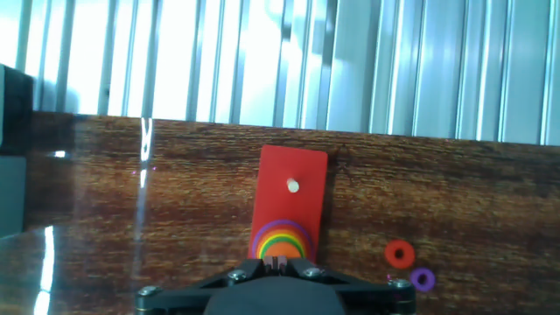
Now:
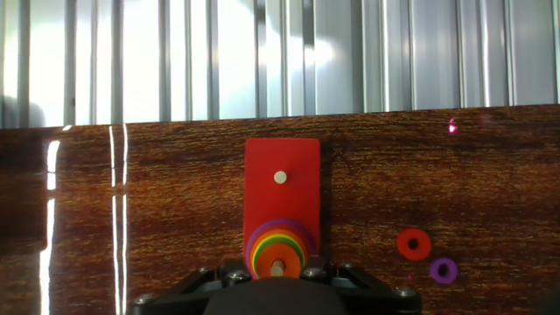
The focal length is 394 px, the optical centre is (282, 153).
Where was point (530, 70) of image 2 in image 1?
[520, 112]
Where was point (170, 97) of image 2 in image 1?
[196, 99]
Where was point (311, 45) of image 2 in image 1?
[329, 66]
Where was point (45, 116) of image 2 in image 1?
[80, 102]
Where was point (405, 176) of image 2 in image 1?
[399, 193]
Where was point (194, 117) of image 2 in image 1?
[217, 119]
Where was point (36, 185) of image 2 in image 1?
[66, 165]
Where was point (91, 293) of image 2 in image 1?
[108, 267]
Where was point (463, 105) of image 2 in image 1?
[457, 136]
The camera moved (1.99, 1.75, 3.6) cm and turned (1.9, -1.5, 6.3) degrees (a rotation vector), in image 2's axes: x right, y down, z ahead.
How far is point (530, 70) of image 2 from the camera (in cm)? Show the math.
In image 1: (520, 112)
Lens distortion: small
With the camera's turn undone = (520, 112) rotated by (-1.9, 1.5, -6.3) degrees = (528, 98)
Disparity in y = 98 - 70 = 28 px
Pixels from centre = 98 - 153 = -55 px
Depth = (focal length * move down - pixels from centre * move ahead) / disparity = (394 * 1.75 - (-55) * 3.6) / 28 = (689.5 - (-198)) / 28 = 887.5 / 28 = 31.7 cm
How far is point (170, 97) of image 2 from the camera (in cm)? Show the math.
In image 1: (196, 99)
Lens distortion: small
With the camera's turn undone = (196, 99) rotated by (-1.9, 1.5, -6.3) degrees = (202, 122)
Disparity in x = 202 - 170 = 32 px
Pixels from centre = 202 - 282 = -80 px
Depth = (focal length * move right - pixels from centre * move ahead) / disparity = (394 * 1.99 - (-80) * 3.6) / 32 = (784.06 - (-288)) / 32 = 1072.06 / 32 = 33.5 cm
